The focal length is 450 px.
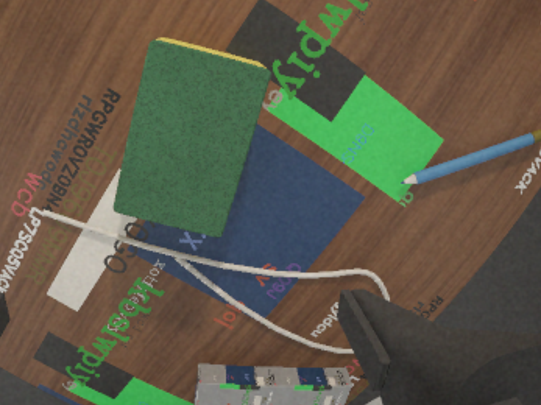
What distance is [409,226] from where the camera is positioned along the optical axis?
298mm

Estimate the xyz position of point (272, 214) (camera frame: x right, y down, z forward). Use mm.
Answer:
(1, 7, 281)

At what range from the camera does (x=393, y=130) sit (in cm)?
27.0

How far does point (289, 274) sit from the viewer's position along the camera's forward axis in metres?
0.296

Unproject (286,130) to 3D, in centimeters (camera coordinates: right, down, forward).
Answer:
(0.9, -4.2, 26.1)

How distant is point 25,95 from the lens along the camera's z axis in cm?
23.2

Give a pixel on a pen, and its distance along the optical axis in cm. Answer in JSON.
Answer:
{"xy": [474, 158], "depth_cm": 27.7}

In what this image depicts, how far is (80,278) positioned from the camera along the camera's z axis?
283 mm

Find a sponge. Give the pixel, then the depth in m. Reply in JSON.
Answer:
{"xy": [189, 136], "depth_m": 0.215}

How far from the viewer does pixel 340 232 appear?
0.960 feet

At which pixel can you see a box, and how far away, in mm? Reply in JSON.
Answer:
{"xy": [265, 404], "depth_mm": 319}

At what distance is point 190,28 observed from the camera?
231 mm

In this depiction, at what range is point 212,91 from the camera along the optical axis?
20.8 centimetres

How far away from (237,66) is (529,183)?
9.29 inches
